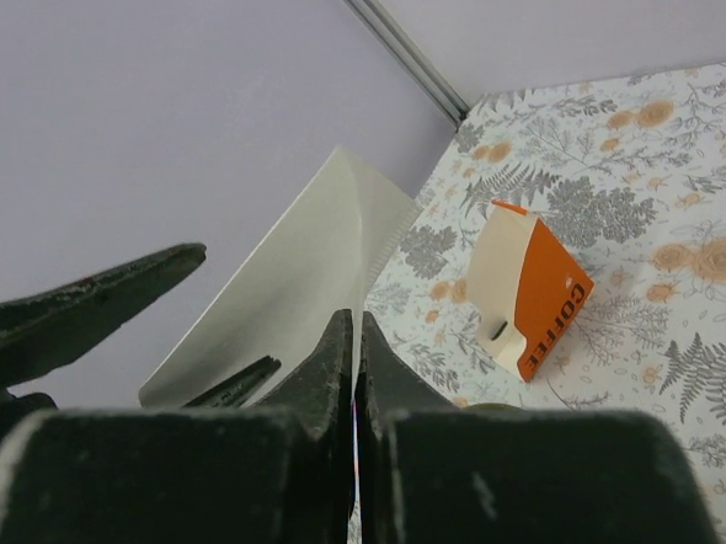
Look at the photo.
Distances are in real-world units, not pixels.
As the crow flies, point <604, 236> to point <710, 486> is 26 cm.
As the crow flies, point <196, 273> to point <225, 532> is 74 cm.
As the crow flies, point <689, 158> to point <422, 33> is 46 cm.
